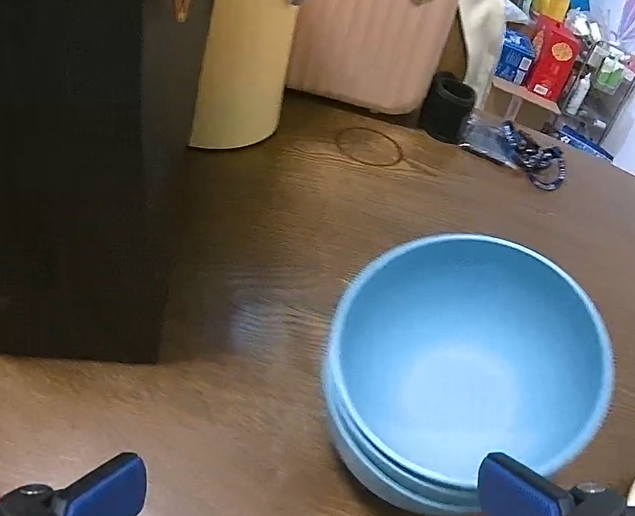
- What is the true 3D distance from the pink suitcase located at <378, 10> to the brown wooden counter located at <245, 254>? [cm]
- I'd say 32.3 centimeters.
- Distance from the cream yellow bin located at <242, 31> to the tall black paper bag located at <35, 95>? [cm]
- Looks like 29.3 centimeters.
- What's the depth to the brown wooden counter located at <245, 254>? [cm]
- About 43.5 centimeters from the camera.
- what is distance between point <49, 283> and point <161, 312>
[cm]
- I get 9.6 centimeters.
